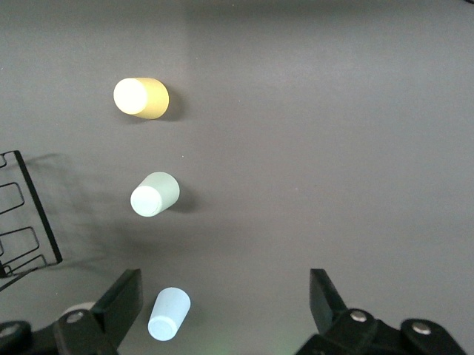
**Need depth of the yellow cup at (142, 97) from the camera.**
roughly 461 millimetres

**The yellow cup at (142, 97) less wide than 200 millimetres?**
yes

